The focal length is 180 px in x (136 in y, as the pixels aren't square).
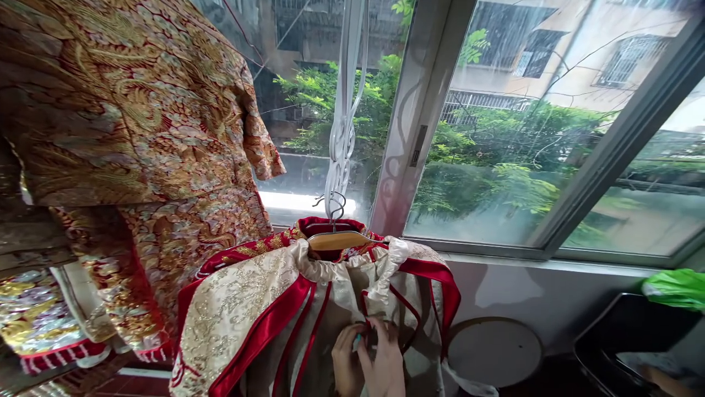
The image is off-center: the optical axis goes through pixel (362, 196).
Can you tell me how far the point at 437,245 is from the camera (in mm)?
867

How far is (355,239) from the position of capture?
12.78 inches

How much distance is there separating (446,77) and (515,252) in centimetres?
104.0

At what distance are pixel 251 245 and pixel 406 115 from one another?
2.107ft

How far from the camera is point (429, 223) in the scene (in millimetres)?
797

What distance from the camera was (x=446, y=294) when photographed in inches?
14.89

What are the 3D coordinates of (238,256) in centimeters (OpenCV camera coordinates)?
(-22.3, 14.3, 31.8)

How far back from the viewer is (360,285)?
0.384m

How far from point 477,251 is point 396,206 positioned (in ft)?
1.664

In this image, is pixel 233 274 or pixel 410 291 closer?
pixel 233 274

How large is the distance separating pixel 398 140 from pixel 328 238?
1.675 feet

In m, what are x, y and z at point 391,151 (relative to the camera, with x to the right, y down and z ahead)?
(0.105, -0.217, 0.638)

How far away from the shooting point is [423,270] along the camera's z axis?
1.125 ft

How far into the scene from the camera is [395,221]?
766 millimetres

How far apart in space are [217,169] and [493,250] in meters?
1.173

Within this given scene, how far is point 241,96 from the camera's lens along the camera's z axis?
0.444 metres

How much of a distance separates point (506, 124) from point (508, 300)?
2559mm

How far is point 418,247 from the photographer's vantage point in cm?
34.9

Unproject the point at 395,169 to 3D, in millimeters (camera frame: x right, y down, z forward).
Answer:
(125, -135, 667)
